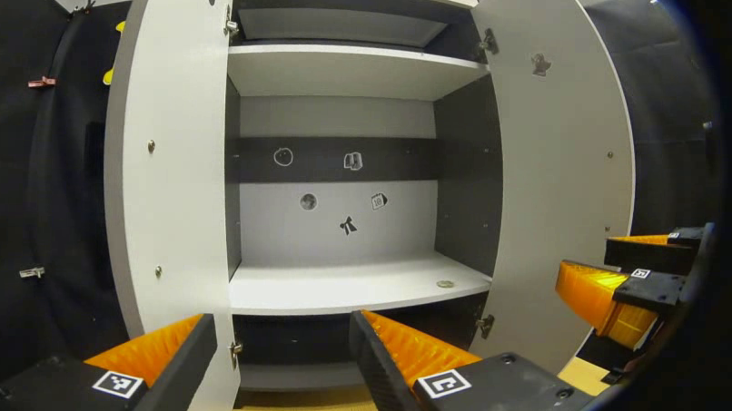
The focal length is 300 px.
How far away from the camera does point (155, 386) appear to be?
0.062 meters

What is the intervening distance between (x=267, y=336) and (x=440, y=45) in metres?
0.877

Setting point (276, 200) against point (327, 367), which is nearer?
point (327, 367)

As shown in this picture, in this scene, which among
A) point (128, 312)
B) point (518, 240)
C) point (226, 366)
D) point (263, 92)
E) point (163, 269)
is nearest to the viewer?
point (128, 312)

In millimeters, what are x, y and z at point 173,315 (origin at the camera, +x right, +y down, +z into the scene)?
(-140, 103, 174)

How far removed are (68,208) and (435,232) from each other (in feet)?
3.622

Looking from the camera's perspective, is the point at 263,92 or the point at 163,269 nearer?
the point at 163,269

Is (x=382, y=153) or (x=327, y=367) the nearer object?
(x=327, y=367)

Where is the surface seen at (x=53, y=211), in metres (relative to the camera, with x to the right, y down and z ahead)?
(-0.926, 0.058, 0.493)

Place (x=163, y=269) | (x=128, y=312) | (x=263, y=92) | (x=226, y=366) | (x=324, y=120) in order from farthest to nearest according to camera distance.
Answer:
(x=324, y=120)
(x=263, y=92)
(x=226, y=366)
(x=163, y=269)
(x=128, y=312)

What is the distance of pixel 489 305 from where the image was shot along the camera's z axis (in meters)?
0.484

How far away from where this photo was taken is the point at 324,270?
0.577 m

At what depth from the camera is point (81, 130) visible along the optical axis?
54.3 cm

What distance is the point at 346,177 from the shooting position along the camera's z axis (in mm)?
687

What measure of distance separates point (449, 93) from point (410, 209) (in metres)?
0.335

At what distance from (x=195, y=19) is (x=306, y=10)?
14.48 inches

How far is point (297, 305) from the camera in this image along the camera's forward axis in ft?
1.330

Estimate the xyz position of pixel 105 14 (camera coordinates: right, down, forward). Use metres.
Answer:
(-0.882, -0.805, 0.495)

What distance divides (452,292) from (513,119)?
340mm

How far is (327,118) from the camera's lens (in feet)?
2.179

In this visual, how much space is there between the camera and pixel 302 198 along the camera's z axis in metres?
0.662

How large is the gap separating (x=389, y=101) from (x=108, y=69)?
92.1 centimetres

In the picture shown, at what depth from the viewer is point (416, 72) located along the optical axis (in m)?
0.498
